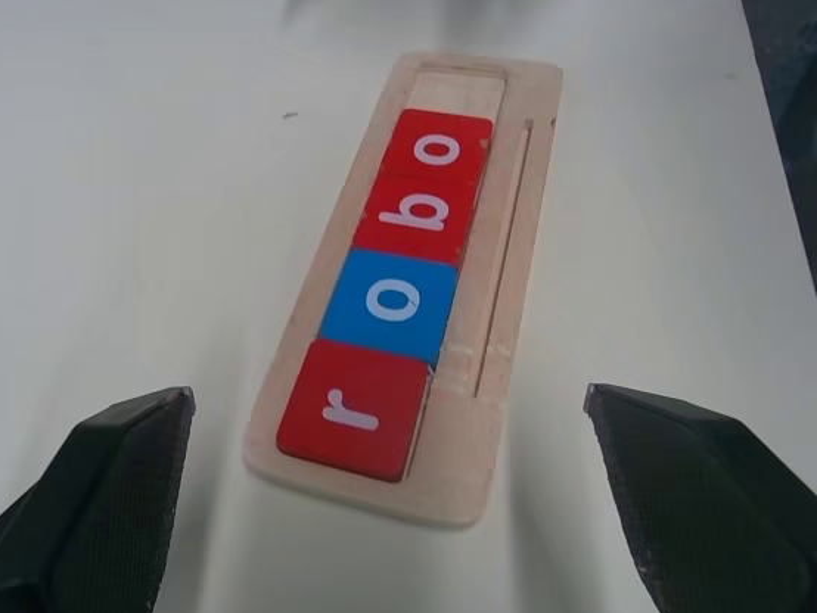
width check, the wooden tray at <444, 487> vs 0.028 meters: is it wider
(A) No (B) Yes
(B) Yes

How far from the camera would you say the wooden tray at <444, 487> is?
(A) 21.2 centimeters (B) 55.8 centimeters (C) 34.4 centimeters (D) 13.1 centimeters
(D) 13.1 centimeters

